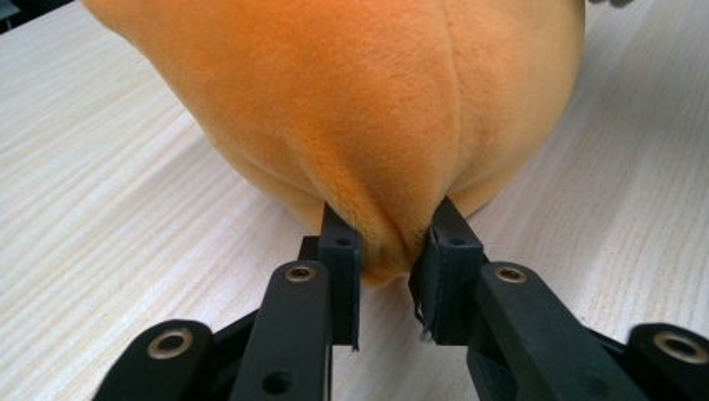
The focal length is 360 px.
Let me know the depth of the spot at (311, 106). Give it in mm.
84 mm
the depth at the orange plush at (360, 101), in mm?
80 mm
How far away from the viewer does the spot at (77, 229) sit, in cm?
15.4 cm
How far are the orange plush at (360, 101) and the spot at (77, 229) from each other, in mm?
145 mm
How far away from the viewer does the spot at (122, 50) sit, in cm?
25.1 cm
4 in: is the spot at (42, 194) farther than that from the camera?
Yes
